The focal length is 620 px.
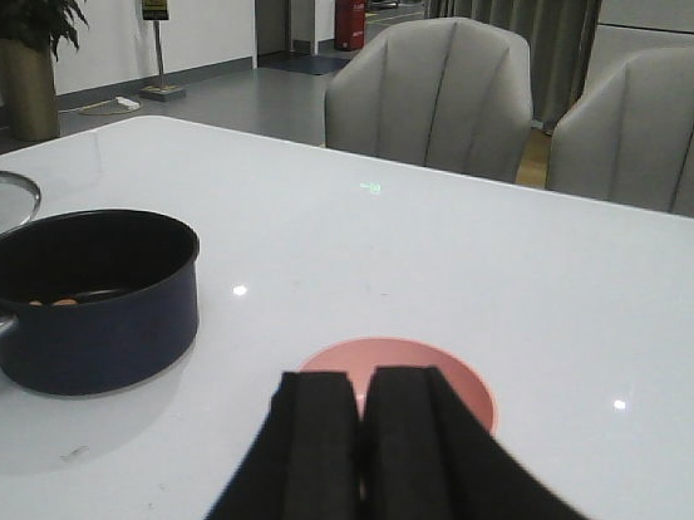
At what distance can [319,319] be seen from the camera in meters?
0.583

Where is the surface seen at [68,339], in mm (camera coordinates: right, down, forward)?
(-199, 57, 446)

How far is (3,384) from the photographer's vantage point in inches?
19.08

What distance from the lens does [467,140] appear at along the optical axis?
4.538 feet

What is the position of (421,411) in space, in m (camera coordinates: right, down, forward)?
(0.012, 0.025, 0.102)

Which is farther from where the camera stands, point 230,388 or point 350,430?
point 230,388

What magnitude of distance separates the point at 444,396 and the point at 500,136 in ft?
4.114

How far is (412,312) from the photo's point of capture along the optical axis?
0.601 m

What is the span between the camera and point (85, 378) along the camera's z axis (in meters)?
0.466

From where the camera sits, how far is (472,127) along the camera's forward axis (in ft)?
4.498

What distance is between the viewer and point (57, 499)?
39.1cm

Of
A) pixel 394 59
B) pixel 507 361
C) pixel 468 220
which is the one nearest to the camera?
pixel 507 361

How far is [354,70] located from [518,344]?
100.0 cm

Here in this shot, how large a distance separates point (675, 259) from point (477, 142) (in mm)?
684

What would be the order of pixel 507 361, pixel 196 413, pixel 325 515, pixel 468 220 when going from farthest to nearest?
pixel 468 220 → pixel 507 361 → pixel 196 413 → pixel 325 515

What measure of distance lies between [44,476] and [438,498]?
0.398m

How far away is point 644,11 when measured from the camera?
2.719 m

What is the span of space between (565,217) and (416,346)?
0.456 metres

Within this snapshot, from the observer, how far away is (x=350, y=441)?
0.306ft

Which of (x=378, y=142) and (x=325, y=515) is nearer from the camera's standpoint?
(x=325, y=515)

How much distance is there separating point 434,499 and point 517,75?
1320mm

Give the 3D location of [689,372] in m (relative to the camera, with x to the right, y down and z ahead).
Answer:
(0.292, 0.096, 0.534)

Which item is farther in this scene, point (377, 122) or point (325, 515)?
point (377, 122)
